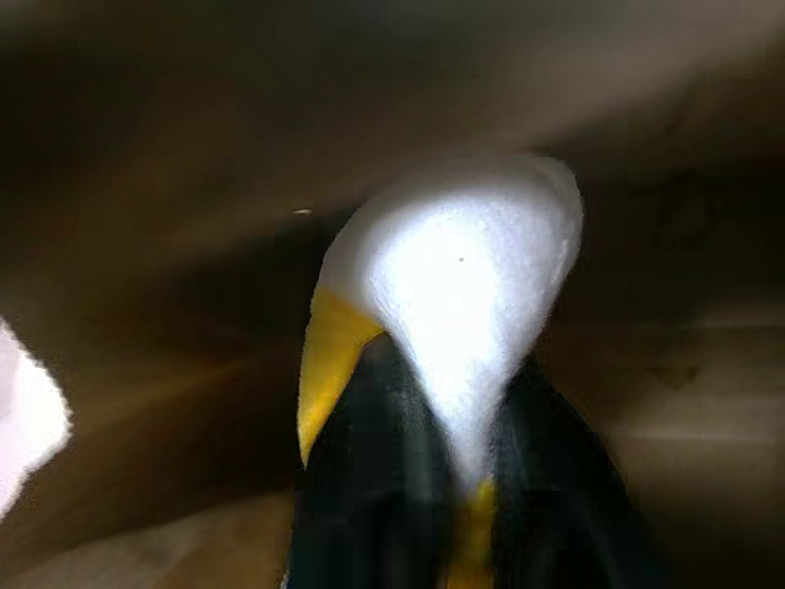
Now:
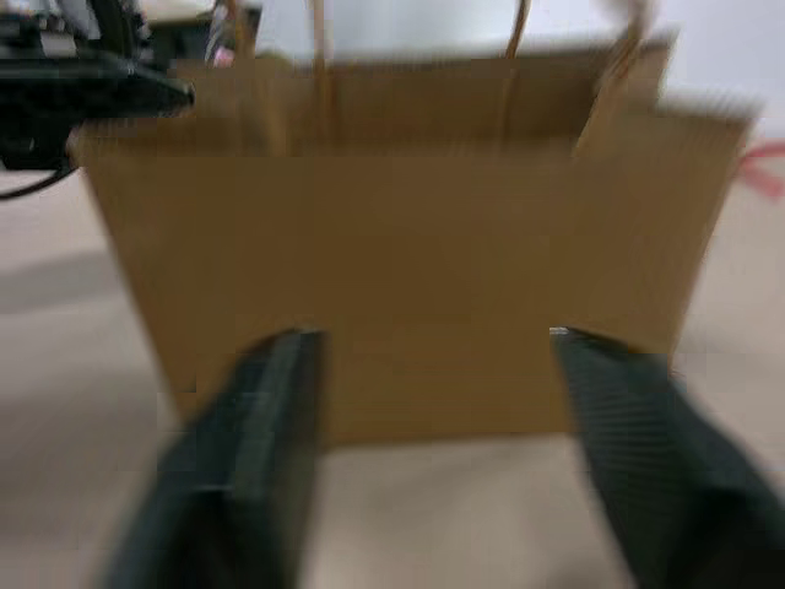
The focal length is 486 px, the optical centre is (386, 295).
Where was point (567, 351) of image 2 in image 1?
on the gripper
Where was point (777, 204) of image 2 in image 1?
out of view
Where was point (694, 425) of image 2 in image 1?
on the gripper
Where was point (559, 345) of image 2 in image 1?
on the gripper
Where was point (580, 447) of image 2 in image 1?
on the gripper
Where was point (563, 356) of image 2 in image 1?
on the gripper
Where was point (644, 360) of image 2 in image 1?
on the gripper
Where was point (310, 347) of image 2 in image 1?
on the gripper
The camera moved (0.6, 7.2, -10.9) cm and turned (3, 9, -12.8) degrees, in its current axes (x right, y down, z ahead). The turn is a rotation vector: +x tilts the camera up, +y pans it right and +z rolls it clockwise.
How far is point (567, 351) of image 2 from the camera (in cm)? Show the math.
In image 1: it moves with the camera, so can't triangulate
Depth ≈ 9.3 cm
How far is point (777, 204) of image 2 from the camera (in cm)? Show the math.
In image 1: out of view, so can't triangulate
Depth ≈ 36.0 cm
